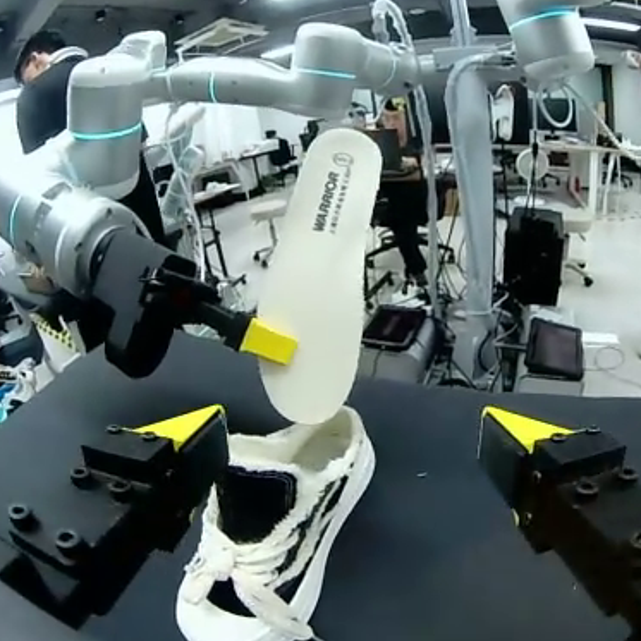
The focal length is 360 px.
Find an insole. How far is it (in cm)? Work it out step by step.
Location: (311, 293)
Opposite edges: (269, 269), (361, 280)
Span in pixels = √((361 − 269)² + (280 − 269)²) = 93 px
Actual span ≈ 7.3 cm
Depth = focal length × actual span / span in pixels = 360 × 7.3 / 93 = 28.3 cm
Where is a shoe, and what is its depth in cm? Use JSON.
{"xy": [267, 521], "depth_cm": 18.9}
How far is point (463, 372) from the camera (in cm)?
127.3
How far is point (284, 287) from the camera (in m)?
0.280
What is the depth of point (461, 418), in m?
0.361
